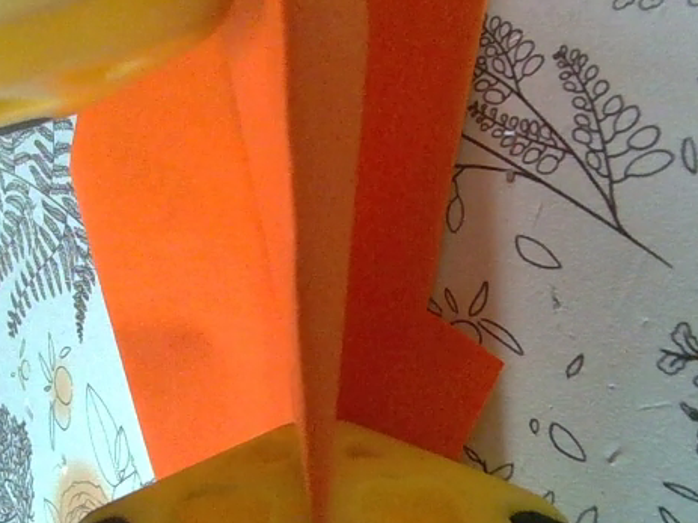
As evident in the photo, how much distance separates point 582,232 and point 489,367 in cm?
2.2

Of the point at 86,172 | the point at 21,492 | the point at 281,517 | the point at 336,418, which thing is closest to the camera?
the point at 281,517

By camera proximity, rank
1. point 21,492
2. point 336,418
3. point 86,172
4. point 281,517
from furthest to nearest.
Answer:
point 21,492
point 86,172
point 336,418
point 281,517

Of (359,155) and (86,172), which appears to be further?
(86,172)

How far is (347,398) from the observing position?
0.295 feet

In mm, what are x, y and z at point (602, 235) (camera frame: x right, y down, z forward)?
(30, -3, 72)

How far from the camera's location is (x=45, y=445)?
166 mm

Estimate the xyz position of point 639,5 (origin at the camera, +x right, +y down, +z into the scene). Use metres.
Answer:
(0.033, -0.029, 0.068)

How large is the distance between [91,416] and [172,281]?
0.058 metres

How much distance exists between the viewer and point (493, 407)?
82 millimetres

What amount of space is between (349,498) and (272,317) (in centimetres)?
3.9

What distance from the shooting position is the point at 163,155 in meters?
0.111

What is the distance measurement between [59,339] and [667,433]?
14.6 centimetres

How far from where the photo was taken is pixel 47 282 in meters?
0.162

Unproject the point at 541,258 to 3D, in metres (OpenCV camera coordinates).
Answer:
(0.024, 0.000, 0.077)

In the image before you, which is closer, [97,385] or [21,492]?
[97,385]

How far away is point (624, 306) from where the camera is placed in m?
0.071

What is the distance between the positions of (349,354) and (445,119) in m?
0.037

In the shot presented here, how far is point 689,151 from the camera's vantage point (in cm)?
6.6

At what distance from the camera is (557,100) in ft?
0.243

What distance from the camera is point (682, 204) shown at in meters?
0.067

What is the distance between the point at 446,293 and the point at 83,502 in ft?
0.406
